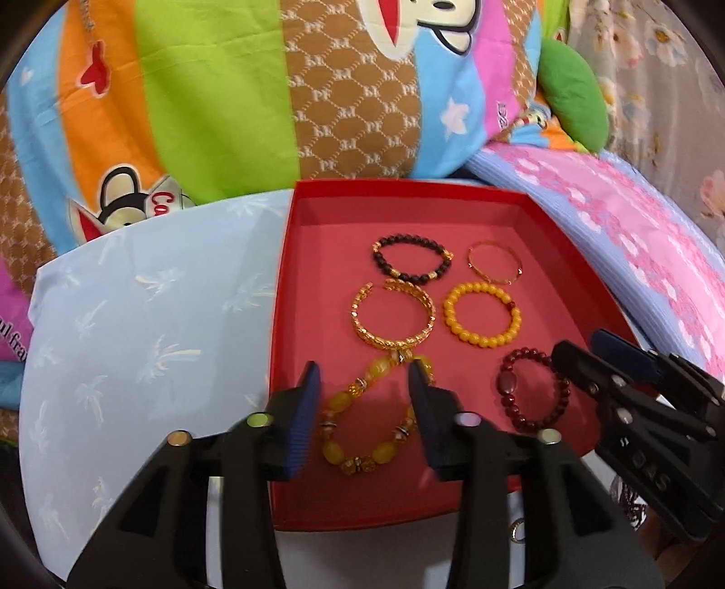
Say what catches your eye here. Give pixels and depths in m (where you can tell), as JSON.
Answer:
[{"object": "thin gold bangle", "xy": [495, 262]}, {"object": "yellow bead bracelet", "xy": [481, 314]}, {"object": "colourful cartoon quilt", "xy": [272, 91], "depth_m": 0.203}, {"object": "gold open cuff", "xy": [393, 319], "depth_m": 0.192}, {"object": "dark red bead bracelet", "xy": [535, 395]}, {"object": "amber chunky bracelet", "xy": [367, 421]}]

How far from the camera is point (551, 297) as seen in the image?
0.215m

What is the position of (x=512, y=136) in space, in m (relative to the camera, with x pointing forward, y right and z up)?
(0.386, 0.266, 0.280)

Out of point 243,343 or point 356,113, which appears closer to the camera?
point 243,343

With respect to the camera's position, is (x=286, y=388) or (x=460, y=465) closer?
(x=460, y=465)

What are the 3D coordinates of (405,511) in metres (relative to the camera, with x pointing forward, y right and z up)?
(0.110, 0.022, -0.111)

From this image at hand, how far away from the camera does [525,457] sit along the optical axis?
62 millimetres

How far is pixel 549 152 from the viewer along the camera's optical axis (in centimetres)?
41.0

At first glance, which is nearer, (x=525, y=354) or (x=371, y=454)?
(x=371, y=454)

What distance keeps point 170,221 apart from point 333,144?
0.184 metres

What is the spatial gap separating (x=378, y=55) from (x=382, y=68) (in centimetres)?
1.6

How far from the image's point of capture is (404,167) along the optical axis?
0.306m

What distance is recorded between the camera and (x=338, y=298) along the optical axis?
202 millimetres

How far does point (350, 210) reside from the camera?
0.819 ft

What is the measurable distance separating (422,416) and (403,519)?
1.62 inches

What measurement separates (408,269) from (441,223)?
3.11 inches

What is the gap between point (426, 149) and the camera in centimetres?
30.0

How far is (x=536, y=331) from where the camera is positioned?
0.622 ft
